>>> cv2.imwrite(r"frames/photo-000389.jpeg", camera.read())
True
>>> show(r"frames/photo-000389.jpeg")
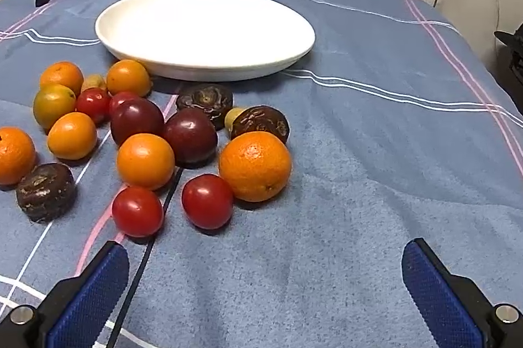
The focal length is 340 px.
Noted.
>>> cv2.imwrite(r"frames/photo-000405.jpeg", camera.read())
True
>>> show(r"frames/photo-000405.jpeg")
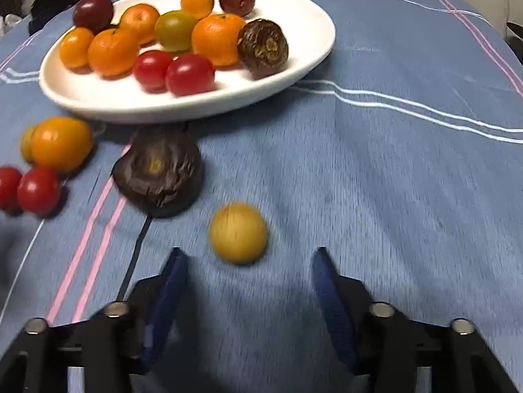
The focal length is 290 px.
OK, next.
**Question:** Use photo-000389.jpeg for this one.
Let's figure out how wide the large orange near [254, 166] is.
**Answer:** Approx. 1.6 in.

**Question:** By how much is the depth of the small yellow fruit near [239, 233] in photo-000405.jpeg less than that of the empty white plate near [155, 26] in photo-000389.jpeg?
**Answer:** 11.3 in.

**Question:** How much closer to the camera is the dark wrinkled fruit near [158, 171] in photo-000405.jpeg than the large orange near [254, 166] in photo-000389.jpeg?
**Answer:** 2.6 in.

